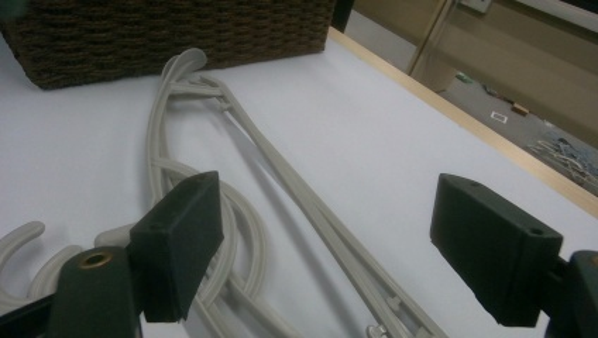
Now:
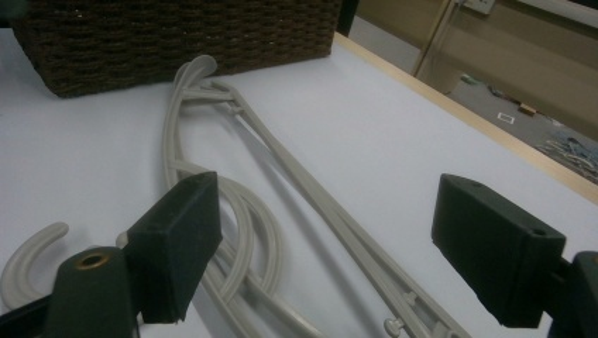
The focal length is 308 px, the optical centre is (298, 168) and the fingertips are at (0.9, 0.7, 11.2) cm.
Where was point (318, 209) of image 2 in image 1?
[304, 210]
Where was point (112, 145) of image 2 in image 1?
[95, 141]
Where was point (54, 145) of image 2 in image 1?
[33, 140]
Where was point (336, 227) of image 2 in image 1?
[321, 229]
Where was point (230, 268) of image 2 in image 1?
[212, 269]
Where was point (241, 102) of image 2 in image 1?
[230, 98]
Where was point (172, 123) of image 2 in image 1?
[158, 118]
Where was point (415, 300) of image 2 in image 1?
[399, 305]
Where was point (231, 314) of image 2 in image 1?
[211, 319]
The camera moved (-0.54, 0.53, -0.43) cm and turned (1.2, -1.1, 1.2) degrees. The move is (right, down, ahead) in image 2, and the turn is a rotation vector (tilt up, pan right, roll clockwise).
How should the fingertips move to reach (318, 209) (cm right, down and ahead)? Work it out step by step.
In image 1: (304, 210)
Lens distortion: small
Without the rotation = (304, 210) rotated by (-1.2, 1.1, -1.2) degrees = (311, 216)
Parallax in x = 311 - 318 = -7 px, too small to triangulate
Depth ~ 25.6 cm
Right of the camera = (x - centre x) * depth / focal length = (318 - 298) * 25.6 / 308 = 1.7 cm
Down from the camera = (y - centre y) * depth / focal length = (209 - 168) * 25.6 / 308 = 3.4 cm
Offset = (right, down, depth) - fingertips = (1.7, 3.4, 25.6) - (0.9, 0.7, 11.2) = (0.8, 2.7, 14.4) cm
Is that point where the fingertips would close? no
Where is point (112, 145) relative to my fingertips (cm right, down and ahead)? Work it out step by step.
In image 1: (95, 141)
Lens distortion: small
Without the rotation = (95, 141) rotated by (-1.2, 1.1, -1.2) degrees = (103, 152)
Parallax in x = 103 - 112 = -9 px, too small to triangulate
Depth ~ 27.2 cm
Right of the camera ~ -16.6 cm
Down from the camera ~ -2.1 cm
Offset = (right, down, depth) - fingertips = (-16.6, -2.1, 27.2) - (0.9, 0.7, 11.2) = (-17.5, -2.8, 16.0) cm
Is that point where the fingertips would close? no
